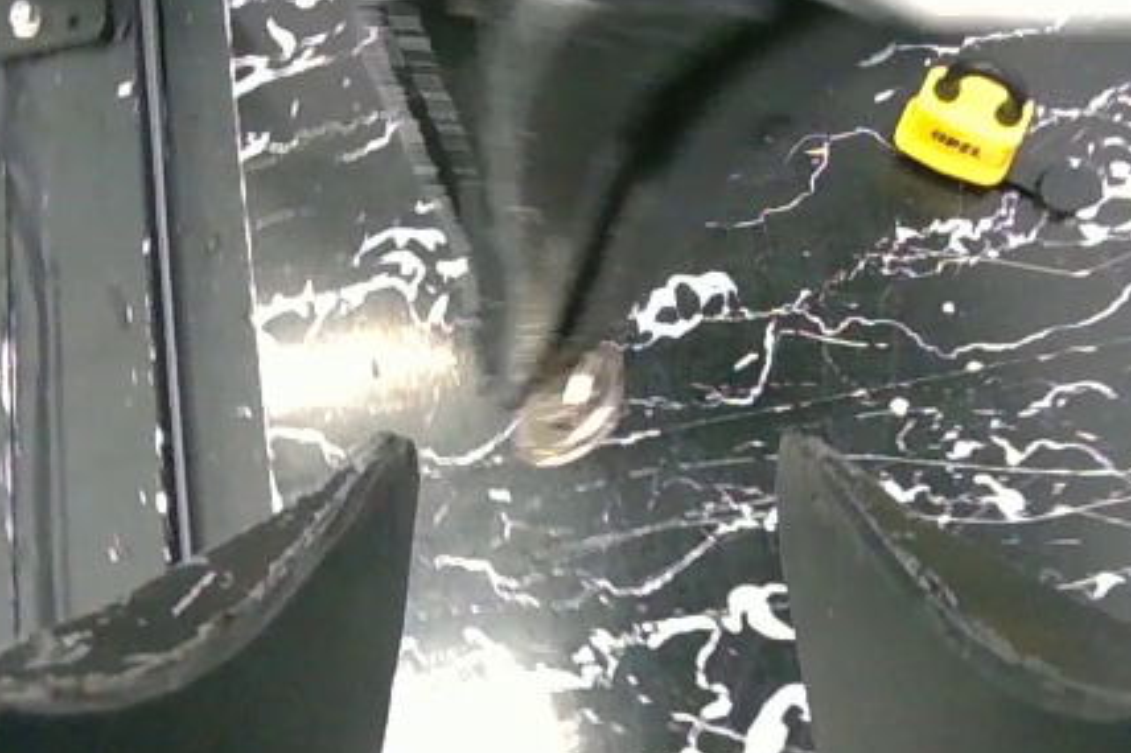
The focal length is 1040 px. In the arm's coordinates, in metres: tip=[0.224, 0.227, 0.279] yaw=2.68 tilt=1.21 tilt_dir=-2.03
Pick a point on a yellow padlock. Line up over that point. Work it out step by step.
Yellow padlock: pixel (965, 117)
Going straight down, the gripper lands at: (619, 589)
Offset right in the image ~ 0.143 m
Offset up in the image ~ 0.180 m
Image right, in the arm's axes = (cos(yaw), sin(yaw)) = (cos(2.68), sin(2.68)) = (-0.895, 0.445)
Image up, in the arm's axes = (-sin(yaw), cos(yaw)) = (-0.445, -0.895)
Move = offset right * image right + offset up * image up = 0.143 * (-0.895, 0.445) + 0.180 * (-0.445, -0.895) = (-0.208, -0.097) m
Target = tip + move = (0.224, 0.227) + (-0.208, -0.097) = (0.016, 0.130) m
Length of the move = sqrt((-0.208)**2 + (-0.097)**2) = 0.230 m
Lined up before moving (within 0.02 m)? 0.230 >= 0.02, so no
